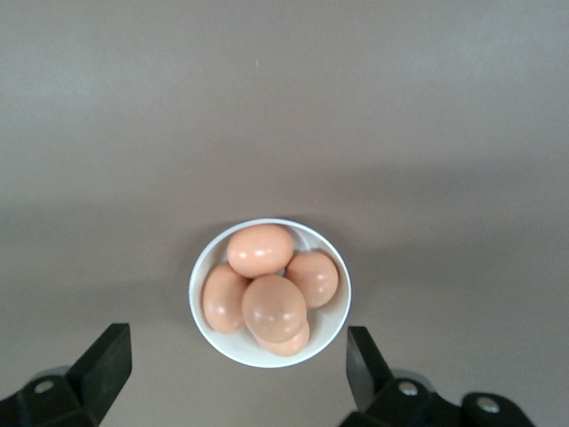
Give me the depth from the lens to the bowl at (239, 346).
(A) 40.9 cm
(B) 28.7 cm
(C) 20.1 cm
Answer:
(B) 28.7 cm
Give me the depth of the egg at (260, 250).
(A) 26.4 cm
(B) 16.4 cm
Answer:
(A) 26.4 cm
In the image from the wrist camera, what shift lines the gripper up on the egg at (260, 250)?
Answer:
Right 0.8 cm / up 1.2 cm
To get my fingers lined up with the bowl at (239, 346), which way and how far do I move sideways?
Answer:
Left 0.9 cm
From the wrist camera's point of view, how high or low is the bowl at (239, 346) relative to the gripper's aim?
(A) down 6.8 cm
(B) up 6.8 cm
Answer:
(A) down 6.8 cm
